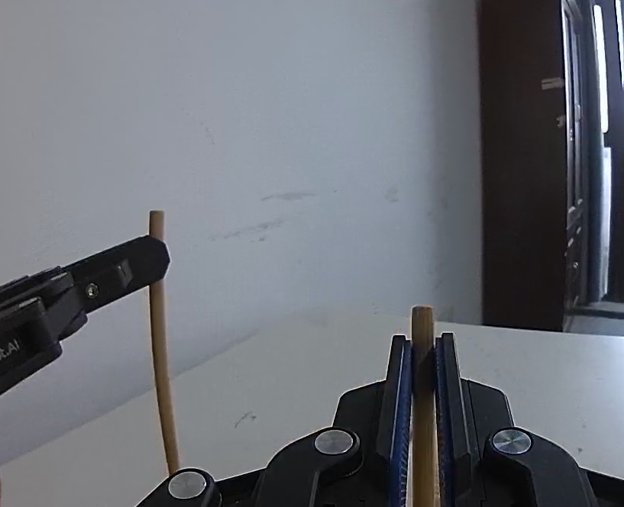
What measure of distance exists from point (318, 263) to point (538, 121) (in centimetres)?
136.4

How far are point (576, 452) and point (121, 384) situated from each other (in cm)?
77.5

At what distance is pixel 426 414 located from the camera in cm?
10.6

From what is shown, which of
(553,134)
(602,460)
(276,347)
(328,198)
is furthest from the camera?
(553,134)

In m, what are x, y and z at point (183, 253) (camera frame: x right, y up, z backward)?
(-0.266, 0.000, -0.945)

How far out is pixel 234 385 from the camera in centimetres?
74.9

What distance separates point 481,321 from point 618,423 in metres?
1.921

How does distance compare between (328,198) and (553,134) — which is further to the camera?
(553,134)

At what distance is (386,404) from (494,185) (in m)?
2.272

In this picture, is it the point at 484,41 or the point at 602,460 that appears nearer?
the point at 602,460

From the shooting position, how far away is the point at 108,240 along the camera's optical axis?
2.663 feet

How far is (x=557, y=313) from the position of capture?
2.083 metres

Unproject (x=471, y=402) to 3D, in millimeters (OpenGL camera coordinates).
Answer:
(32, -31, -89)

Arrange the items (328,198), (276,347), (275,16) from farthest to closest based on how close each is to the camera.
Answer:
(328,198) → (275,16) → (276,347)

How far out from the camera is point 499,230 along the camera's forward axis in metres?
2.195

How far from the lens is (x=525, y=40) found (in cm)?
187.7

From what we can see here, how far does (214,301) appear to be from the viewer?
1.016 metres

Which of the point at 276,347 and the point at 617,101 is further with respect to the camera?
the point at 617,101

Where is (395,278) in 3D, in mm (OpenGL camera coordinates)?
(286, -86, -1607)

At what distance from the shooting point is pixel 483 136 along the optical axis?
213.8 centimetres

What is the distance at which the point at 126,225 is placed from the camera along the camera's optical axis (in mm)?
840

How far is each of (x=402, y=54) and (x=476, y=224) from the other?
3.243 feet

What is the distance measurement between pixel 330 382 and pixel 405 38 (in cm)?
128.9
